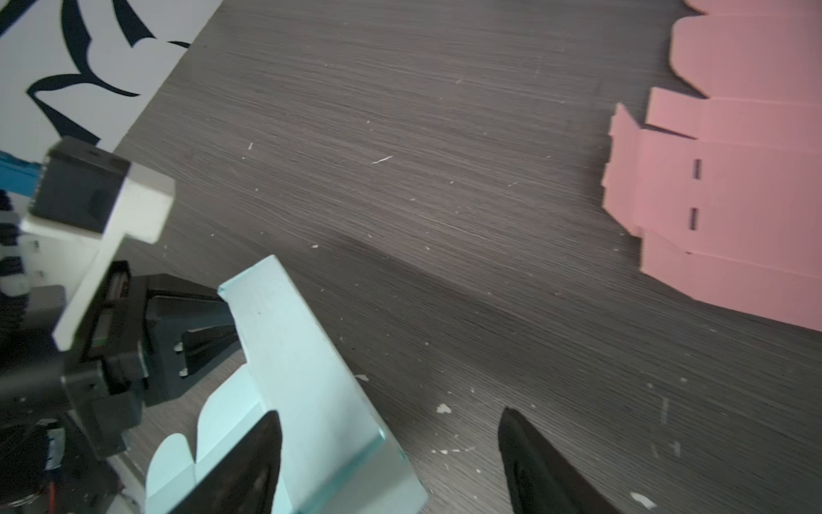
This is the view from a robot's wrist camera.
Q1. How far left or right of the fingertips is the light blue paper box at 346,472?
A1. 1.5 centimeters left

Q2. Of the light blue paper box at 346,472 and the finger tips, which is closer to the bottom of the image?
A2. the light blue paper box at 346,472

